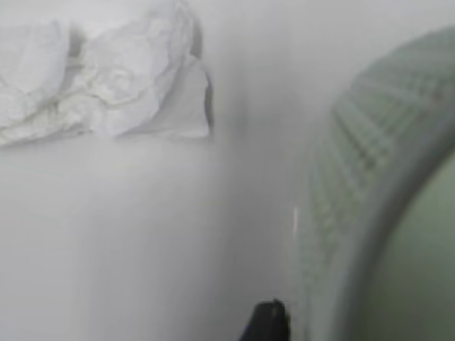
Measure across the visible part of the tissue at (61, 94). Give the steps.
Actual span ≈ 3.6 cm
Edges: (58, 23), (64, 135)
Span in the image = √((64 - 58)² + (135 - 23)²) = 112 px
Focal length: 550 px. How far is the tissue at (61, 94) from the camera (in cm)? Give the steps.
Depth = focal length × actual span / span in the image = 550 × 3.6 / 112 = 17.7 cm
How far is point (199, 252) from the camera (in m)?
0.213
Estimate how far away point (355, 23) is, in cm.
20.3
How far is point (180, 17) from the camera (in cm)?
17.1
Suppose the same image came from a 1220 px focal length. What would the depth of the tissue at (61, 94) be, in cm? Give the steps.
Depth = focal length × actual span / span in the image = 1220 × 3.6 / 112 = 39.2 cm
